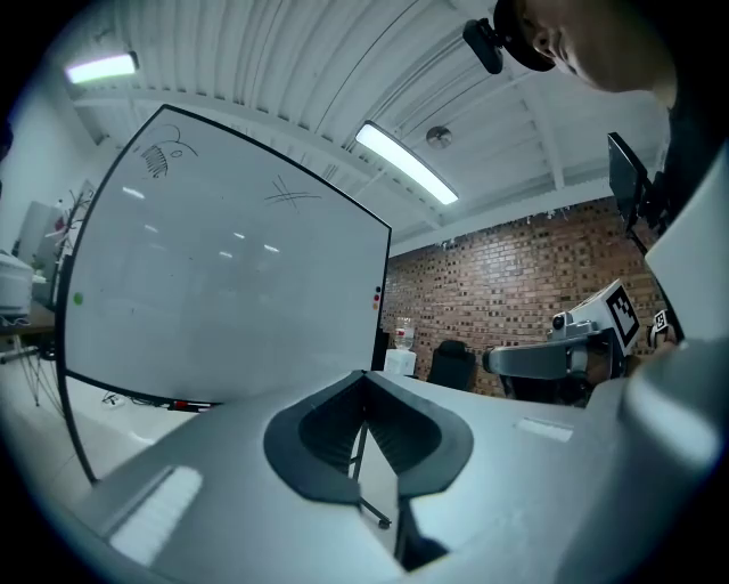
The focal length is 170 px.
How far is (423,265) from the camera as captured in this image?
2.61m

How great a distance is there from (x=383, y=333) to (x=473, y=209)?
7.554 feet

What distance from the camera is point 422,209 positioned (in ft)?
7.47

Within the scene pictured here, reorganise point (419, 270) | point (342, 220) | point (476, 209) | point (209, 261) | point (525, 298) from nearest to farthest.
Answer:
1. point (209, 261)
2. point (342, 220)
3. point (525, 298)
4. point (476, 209)
5. point (419, 270)

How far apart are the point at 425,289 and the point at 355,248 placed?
1.95m

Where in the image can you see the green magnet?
[78, 299]

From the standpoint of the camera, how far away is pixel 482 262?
1829 millimetres

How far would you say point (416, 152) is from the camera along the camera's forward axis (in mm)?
1502

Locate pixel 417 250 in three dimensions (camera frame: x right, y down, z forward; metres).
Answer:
(0.881, -0.625, 2.786)

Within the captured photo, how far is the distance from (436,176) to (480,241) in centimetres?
106.6

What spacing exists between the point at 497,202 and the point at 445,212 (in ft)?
2.60

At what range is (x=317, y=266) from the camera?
636mm

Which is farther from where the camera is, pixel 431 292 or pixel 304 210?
pixel 431 292

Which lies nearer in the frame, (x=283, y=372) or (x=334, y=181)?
(x=283, y=372)

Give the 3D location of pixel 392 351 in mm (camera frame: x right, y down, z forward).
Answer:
(360, 847, 2166)

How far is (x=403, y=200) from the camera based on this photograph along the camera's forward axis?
2.07 m

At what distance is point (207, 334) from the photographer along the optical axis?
0.38 metres

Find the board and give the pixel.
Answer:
(228, 285)

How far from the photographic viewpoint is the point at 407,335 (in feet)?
7.38
